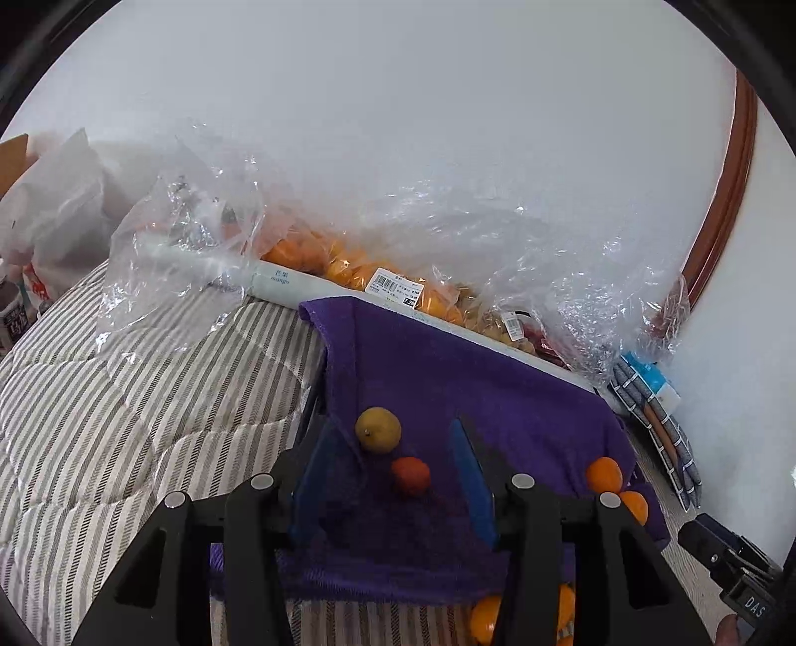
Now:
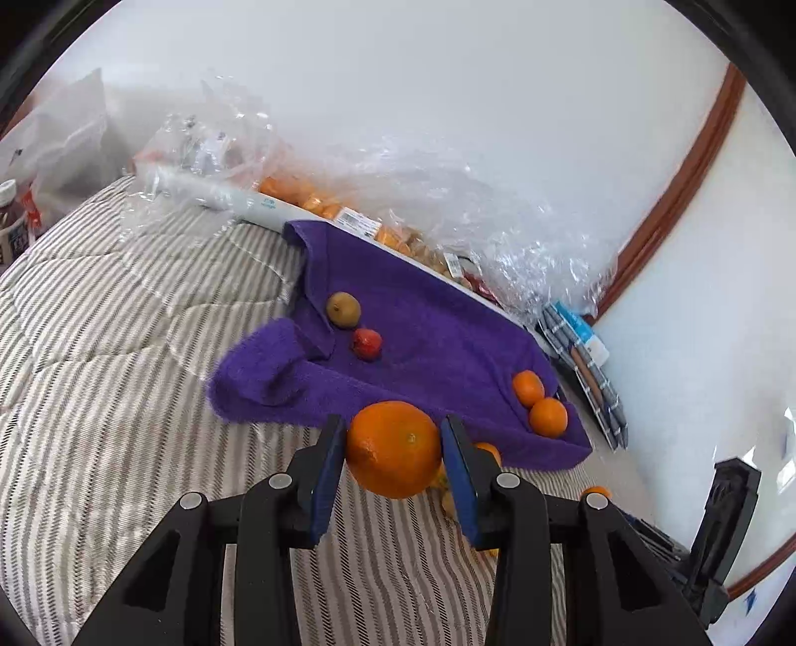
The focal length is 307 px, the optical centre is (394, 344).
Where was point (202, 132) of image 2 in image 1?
[194, 195]
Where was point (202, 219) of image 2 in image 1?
[203, 302]
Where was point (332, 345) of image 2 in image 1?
[364, 484]
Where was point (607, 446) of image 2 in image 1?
[680, 509]
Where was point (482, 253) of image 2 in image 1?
[543, 307]
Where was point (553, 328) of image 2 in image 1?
[625, 383]
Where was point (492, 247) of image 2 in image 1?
[554, 297]
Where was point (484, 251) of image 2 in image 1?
[545, 304]
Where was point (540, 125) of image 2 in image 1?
[586, 144]
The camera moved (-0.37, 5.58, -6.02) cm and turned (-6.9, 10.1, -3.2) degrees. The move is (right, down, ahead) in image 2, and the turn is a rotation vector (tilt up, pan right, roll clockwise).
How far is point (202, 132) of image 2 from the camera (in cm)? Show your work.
Same point in image 1: (194, 195)
Lens distortion: too large to triangulate
Estimated depth ≈ 21.0 cm
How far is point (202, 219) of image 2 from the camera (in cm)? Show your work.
Same point in image 1: (203, 302)
Lens distortion: too large to triangulate
Estimated depth ≈ 25.0 cm
